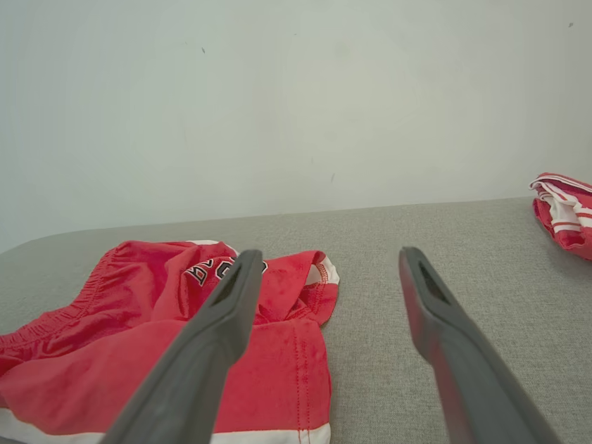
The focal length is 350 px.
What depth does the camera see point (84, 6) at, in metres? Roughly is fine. 0.67
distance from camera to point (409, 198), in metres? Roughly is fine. 0.63
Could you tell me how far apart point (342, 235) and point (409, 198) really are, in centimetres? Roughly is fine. 28
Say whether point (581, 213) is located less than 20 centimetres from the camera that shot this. No
